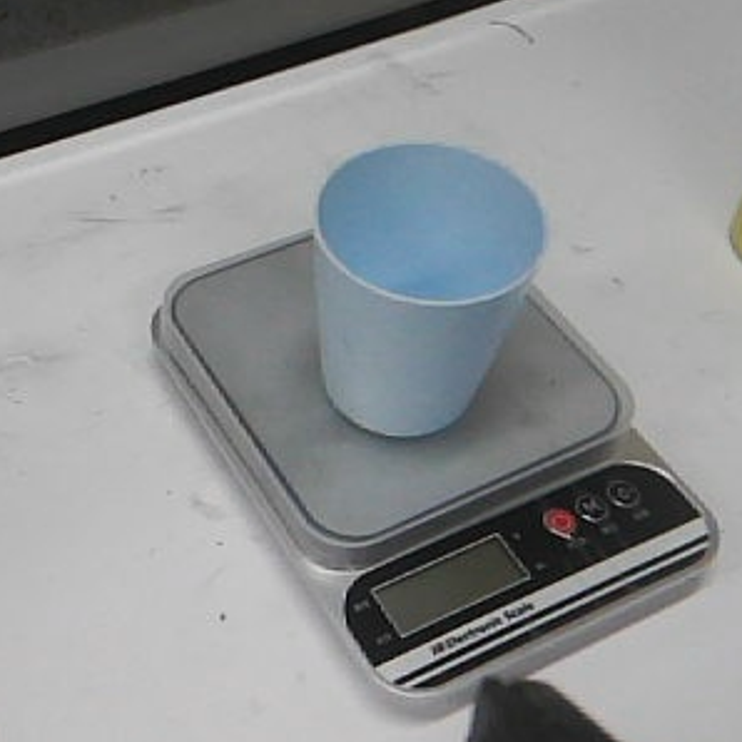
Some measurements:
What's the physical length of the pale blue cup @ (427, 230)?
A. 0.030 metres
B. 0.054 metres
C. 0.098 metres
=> C. 0.098 metres
